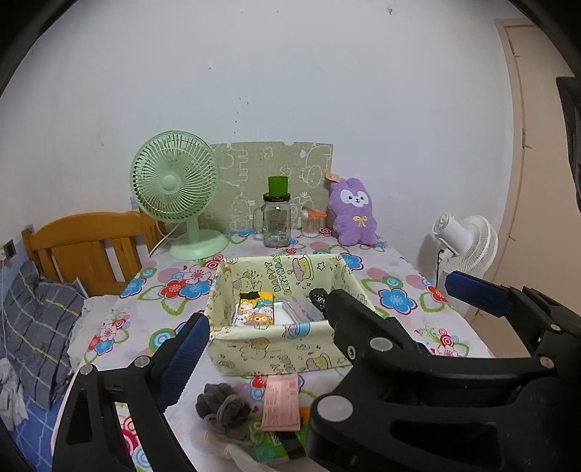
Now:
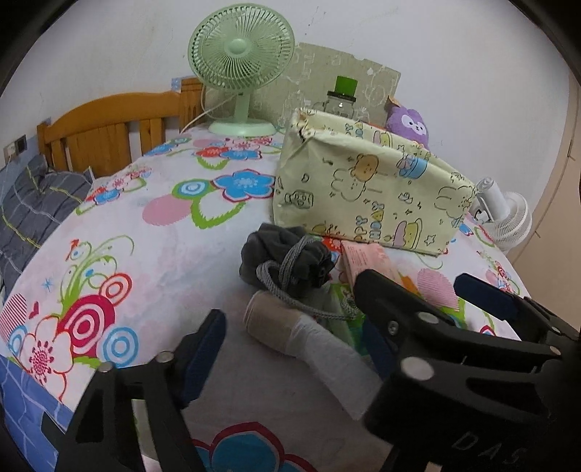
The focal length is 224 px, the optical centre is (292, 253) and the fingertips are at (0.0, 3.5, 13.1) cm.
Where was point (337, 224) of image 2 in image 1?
[258, 371]
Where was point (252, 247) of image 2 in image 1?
[200, 406]
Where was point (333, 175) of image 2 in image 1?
[240, 351]
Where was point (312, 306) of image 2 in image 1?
[236, 438]
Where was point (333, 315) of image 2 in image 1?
[247, 444]
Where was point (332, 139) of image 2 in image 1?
[227, 336]
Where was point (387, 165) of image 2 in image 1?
[275, 338]
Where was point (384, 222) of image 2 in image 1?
[293, 362]
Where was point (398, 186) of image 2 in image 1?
[292, 343]
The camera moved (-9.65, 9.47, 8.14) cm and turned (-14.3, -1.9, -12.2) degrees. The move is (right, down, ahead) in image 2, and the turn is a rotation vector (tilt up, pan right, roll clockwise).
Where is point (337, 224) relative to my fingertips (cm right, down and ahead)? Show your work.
Match in image 1: (258, 371)
Lens distortion: too large to triangulate
Estimated depth ≈ 19.6 cm
Right of the camera = (x − centre x) × depth / focal length = (337 − 292) × 19.6 / 224 = 3.9 cm
Down from the camera = (y − centre y) × depth / focal length = (224 − 253) × 19.6 / 224 = -2.5 cm
Offset = (right, down, depth) − fingertips = (3.9, -2.5, 19.6) − (0.0, 3.5, 13.1) = (3.9, -6.0, 6.5) cm
Between the fingers? no
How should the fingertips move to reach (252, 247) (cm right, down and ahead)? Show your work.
Match in image 1: (200, 406)
Lens distortion: too large to triangulate
Estimated depth ≈ 14.3 cm
Right of the camera = (x − centre x) × depth / focal length = (252 − 292) × 14.3 / 224 = -2.6 cm
Down from the camera = (y − centre y) × depth / focal length = (247 − 253) × 14.3 / 224 = -0.4 cm
Offset = (right, down, depth) − fingertips = (-2.6, -0.4, 14.3) − (0.0, 3.5, 13.1) = (-2.6, -3.9, 1.2) cm
Between the fingers? no
